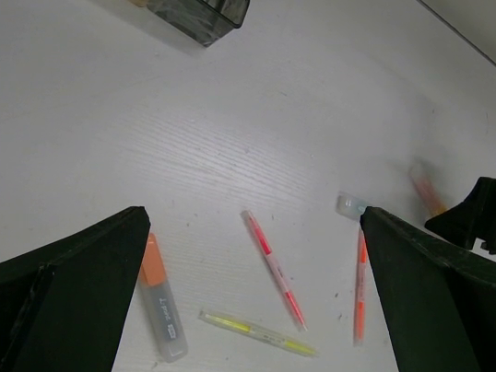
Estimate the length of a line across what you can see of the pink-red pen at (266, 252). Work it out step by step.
True span ~ 15.3 cm
Edge pixels: (246, 211), (305, 329)
Apparent span = sqrt((305 - 246)**2 + (329 - 211)**2) = 132 px
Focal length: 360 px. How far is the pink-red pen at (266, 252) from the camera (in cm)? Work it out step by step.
Depth = focal length * true span / apparent span = 360 * 15.3 / 132 = 41.7 cm
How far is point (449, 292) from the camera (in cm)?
8.1
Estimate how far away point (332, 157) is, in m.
0.462
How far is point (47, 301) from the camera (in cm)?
8.4
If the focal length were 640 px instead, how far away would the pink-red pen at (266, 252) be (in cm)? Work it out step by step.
Depth = focal length * true span / apparent span = 640 * 15.3 / 132 = 74.2 cm
